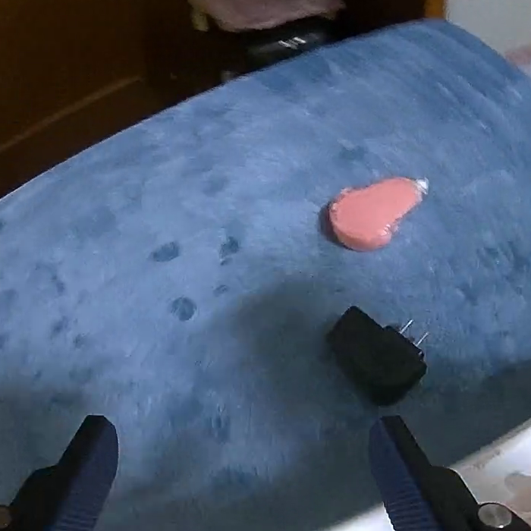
<question>If x were measured rightward from the left edge, which of the black plug adapter and the image centre would have the higher x, the object or the centre?
1. the centre
2. the object</question>
<answer>2. the object</answer>
<question>Which way should the camera pan to push the black plug adapter further from the centre of the view, right or left?
1. right
2. left</question>
<answer>2. left</answer>
